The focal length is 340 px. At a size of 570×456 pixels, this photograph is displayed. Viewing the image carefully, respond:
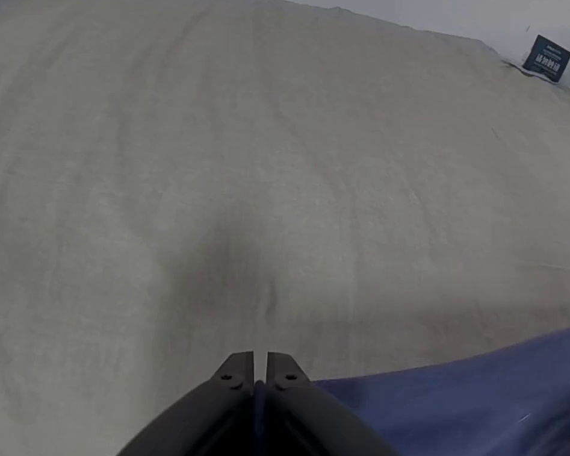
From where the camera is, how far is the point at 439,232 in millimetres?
330

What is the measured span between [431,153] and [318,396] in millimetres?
394

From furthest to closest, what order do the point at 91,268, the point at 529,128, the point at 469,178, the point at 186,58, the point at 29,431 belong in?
1. the point at 529,128
2. the point at 186,58
3. the point at 469,178
4. the point at 91,268
5. the point at 29,431

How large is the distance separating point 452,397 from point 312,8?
31.64 inches

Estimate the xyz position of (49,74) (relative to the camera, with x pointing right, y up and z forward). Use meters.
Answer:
(-0.332, 0.215, 0.374)

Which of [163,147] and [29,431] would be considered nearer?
[29,431]

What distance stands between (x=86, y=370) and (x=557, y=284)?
479 mm

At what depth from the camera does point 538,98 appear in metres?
0.65

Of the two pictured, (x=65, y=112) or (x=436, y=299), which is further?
(x=65, y=112)

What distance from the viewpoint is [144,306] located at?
0.24 metres

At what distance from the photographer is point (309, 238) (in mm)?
297

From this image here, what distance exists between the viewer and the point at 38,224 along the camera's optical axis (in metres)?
0.25

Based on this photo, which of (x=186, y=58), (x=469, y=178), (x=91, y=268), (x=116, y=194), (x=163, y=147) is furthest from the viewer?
(x=186, y=58)

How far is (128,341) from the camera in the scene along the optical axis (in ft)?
0.72

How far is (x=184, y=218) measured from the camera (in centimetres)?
28.5

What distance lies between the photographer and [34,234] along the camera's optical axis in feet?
0.80

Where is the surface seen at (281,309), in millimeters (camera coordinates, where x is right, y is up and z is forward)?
(-2, -62, 257)

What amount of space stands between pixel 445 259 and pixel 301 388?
27.0 cm

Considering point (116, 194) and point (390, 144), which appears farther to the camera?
point (390, 144)

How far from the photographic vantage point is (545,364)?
18.7 centimetres

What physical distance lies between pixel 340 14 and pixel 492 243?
64.1 cm

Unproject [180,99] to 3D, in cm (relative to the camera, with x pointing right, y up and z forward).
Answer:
(-12.5, 15.5, 37.9)

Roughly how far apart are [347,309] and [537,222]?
31.2 centimetres
